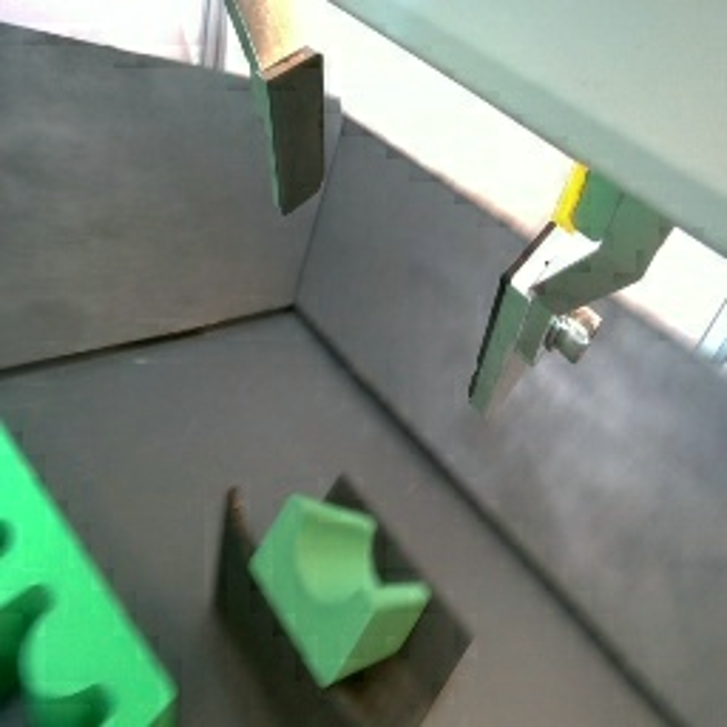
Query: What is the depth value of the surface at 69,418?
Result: 33 centimetres
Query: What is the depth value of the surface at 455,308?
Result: 46 centimetres
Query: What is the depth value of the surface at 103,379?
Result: 37 centimetres
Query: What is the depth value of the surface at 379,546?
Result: 30 centimetres
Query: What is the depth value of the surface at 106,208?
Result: 39 centimetres
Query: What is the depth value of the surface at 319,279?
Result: 52 centimetres
